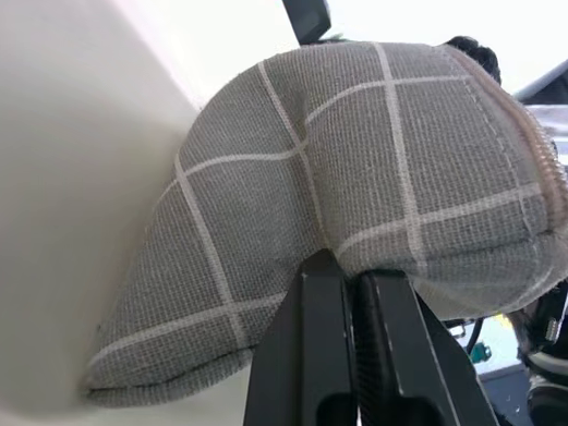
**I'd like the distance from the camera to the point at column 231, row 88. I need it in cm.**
13 cm

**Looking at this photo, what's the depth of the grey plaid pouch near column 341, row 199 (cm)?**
9 cm

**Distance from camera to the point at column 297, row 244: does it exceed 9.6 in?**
no

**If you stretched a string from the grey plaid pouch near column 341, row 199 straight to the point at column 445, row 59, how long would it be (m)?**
0.05 m

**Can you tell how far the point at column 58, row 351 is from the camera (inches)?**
4 in

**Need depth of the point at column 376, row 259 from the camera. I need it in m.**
0.08 m

